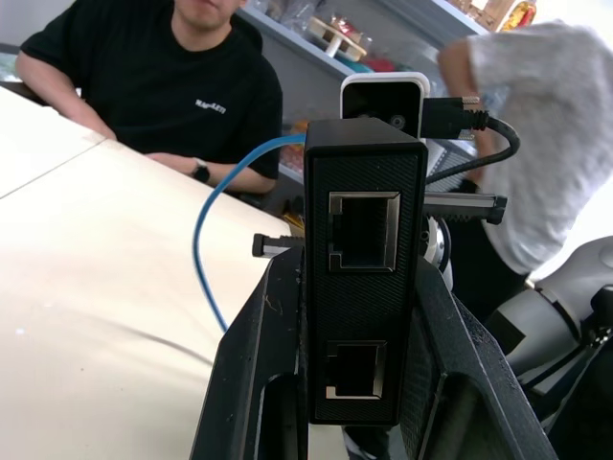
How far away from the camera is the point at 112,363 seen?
0.271 metres

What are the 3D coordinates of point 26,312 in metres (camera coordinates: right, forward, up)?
(-0.201, 0.268, -0.059)

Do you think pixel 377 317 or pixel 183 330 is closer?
pixel 377 317

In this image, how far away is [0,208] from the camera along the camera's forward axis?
34.9 centimetres

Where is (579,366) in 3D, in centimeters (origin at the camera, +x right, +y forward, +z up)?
(22.3, 30.3, -11.0)

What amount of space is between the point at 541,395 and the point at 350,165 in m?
0.342

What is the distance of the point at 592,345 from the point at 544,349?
0.116 feet

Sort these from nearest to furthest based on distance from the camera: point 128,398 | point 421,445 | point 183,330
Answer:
point 421,445 < point 128,398 < point 183,330

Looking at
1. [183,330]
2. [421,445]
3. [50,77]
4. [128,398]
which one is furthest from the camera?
[50,77]

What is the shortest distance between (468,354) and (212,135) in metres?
0.886

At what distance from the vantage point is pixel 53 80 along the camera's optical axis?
32.45 inches

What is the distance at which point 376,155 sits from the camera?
0.067 meters

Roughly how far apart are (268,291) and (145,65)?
915 mm

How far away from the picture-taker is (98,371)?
260mm

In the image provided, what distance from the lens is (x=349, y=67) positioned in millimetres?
1593

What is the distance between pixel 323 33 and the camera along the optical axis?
1.551m

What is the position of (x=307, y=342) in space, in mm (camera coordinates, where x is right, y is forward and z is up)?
(0, 72, -21)

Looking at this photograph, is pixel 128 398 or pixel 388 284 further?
pixel 128 398

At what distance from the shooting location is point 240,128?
900mm

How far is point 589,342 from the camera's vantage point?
0.306m

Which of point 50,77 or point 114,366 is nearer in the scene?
point 114,366

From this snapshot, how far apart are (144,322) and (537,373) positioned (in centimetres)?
33.8

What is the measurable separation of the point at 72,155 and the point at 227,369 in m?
0.580
